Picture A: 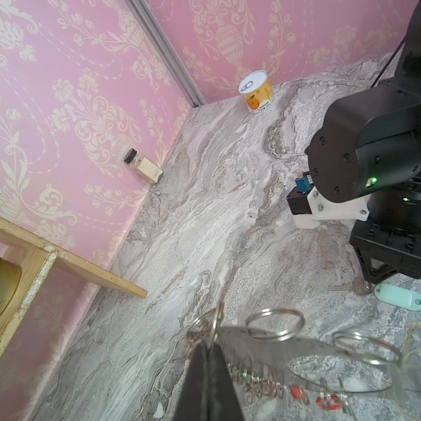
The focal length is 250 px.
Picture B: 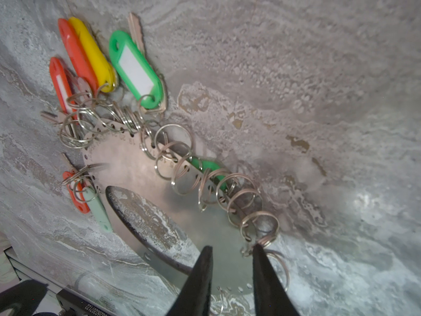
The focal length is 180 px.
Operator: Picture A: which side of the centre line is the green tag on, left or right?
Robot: right
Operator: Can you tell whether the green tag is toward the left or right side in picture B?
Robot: left
